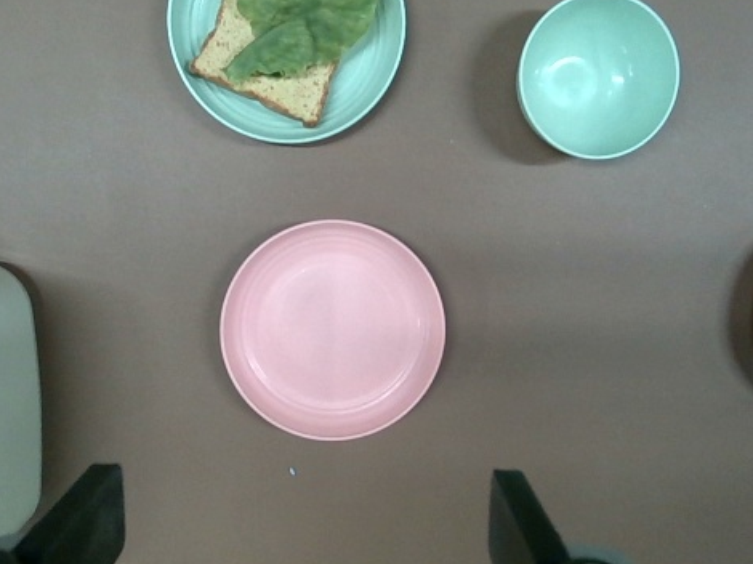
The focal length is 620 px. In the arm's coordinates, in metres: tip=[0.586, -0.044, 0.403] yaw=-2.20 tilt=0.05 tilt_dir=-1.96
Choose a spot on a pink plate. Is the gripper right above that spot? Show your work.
Pink plate: pixel (334, 324)
Spot straight below the gripper: (316, 302)
Offset right in the picture ≈ 0.015 m
Offset up in the picture ≈ -0.020 m
Picture right, in the arm's axes = (cos(yaw), sin(yaw)) = (cos(-2.20), sin(-2.20)) = (-0.589, -0.808)
Picture up, in the arm's axes = (-sin(yaw), cos(yaw)) = (0.808, -0.589)
Move = offset right * picture right + offset up * picture up = 0.015 * (-0.589, -0.808) + (-0.020) * (0.808, -0.589) = (-0.025, 0.000) m
Target = tip + move = (0.586, -0.044) + (-0.025, 0.000) = (0.561, -0.044) m
Distance to move = sqrt((-0.025)^2 + 0.000^2) = 0.025 m
Lined up (within 0.02 m)? 0.025 >= 0.02, so no
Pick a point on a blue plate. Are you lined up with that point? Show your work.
Blue plate: pixel (366, 72)
Spot straight below the gripper: (316, 302)
Offset right in the picture ≈ 0.047 m
Offset up in the picture ≈ 0.202 m
Picture right, in the arm's axes = (cos(yaw), sin(yaw)) = (cos(-2.20), sin(-2.20)) = (-0.589, -0.808)
Picture up, in the arm's axes = (-sin(yaw), cos(yaw)) = (0.808, -0.589)
Move = offset right * picture right + offset up * picture up = 0.047 * (-0.589, -0.808) + 0.202 * (0.808, -0.589) = (0.136, -0.157) m
Target = tip + move = (0.586, -0.044) + (0.136, -0.157) = (0.722, -0.201) m
Distance to move = sqrt(0.136^2 + (-0.157)^2) = 0.208 m
Lined up (within 0.02 m)? 0.208 >= 0.02, so no
